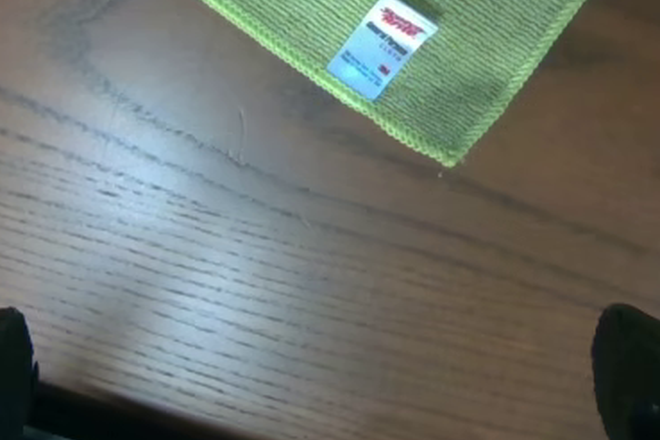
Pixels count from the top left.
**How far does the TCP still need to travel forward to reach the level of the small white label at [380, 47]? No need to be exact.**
roughly 0.13 meters

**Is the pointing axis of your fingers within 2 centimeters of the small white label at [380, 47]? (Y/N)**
N

